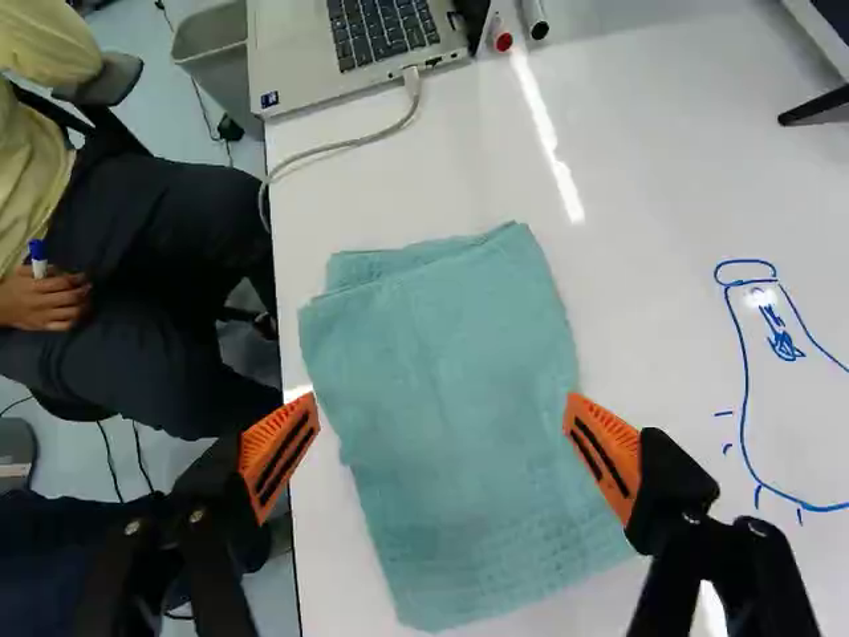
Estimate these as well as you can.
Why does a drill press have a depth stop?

It limits how far the bit can travel, so holes can be drilled to a consistent depth.

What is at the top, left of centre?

An open laptop

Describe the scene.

A folded teal cloth lies on a glossy white table between the two orange-tipped fingers of a gripper. A laptop with a cable plugged in and some markers are at the top, and a blue marker drawing is on the right. A seated person in a yellow top and dark trousers is on the left, holding a marker.

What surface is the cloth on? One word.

Table

The blue drawing @ <746, 397> is how far from the camera? Reply in plain English.

204 mm or so.

How long is the green towel @ <457, 412> at its longest point? Reply in plain English.

Approximately 245 mm.

